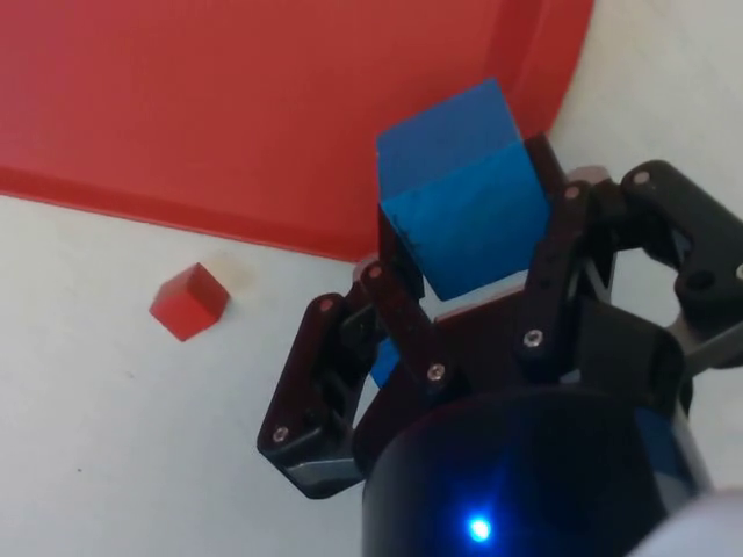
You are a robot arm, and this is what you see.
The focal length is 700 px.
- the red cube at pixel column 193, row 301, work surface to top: 3 cm
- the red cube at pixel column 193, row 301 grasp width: 4 cm
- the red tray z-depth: 36 cm
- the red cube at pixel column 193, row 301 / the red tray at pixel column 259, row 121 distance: 11 cm
